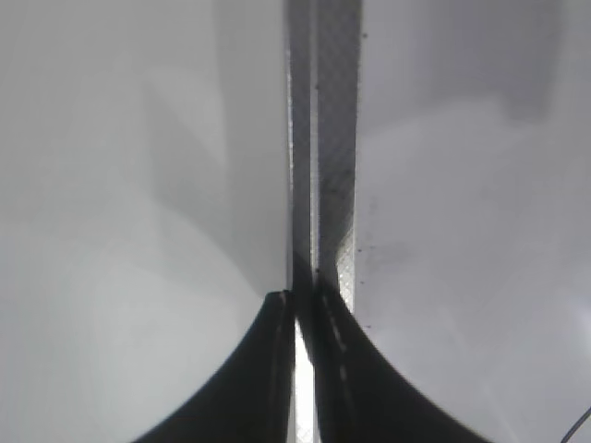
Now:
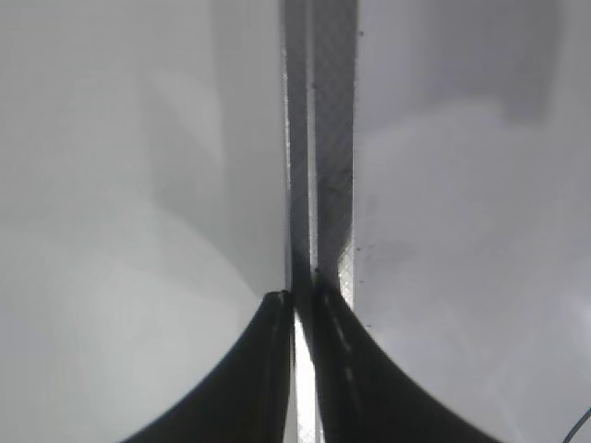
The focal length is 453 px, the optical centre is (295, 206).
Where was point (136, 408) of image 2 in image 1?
[135, 408]
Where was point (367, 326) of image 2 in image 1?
[366, 327]
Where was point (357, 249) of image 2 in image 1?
[358, 250]
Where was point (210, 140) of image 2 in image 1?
[212, 140]
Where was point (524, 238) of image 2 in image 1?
[523, 239]
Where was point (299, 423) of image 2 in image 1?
[297, 423]
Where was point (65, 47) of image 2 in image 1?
[68, 46]
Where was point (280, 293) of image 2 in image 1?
[282, 293]
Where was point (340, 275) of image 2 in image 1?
[340, 276]
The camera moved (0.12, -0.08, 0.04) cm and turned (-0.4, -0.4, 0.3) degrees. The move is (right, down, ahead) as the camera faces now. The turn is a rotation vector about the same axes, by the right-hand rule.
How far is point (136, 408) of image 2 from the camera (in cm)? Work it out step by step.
Same point in image 1: (135, 408)
Lens distortion: small
With the camera's turn undone = (135, 408) rotated by (0.4, 0.4, -0.3) degrees = (140, 405)
Parallax in x = 140 - 136 = 4 px, too small to triangulate
Depth ≈ 13.3 cm
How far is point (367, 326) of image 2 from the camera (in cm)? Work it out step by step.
Same point in image 1: (366, 327)
Lens distortion: small
With the camera's turn undone = (366, 327) rotated by (0.4, 0.4, -0.3) degrees = (370, 323)
Parallax in x = 370 - 367 = 3 px, too small to triangulate
Depth ≈ 12.4 cm
